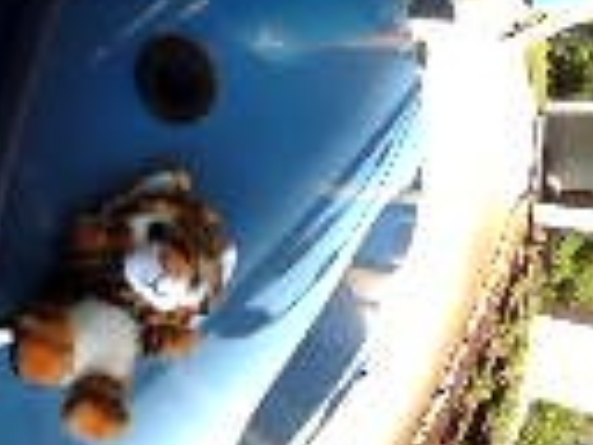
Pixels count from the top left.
Question: Which of the two, the spot at pixel 271,95 or the spot at pixel 44,85, is further from the camera?
Answer: It would be the spot at pixel 271,95.

Question: farther from camera: the spot at pixel 345,178 than the spot at pixel 71,442? (yes/no)
Answer: yes

Question: Distance between the spot at pixel 34,373 and the spot at pixel 71,442 please
Give it in mm. Roughly is fine.
Answer: That's roughly 145 mm.

Question: Please identify which of the spot at pixel 164,308 and the spot at pixel 34,373 is nearest the camera.
Answer: Pretty sure it's the spot at pixel 34,373.

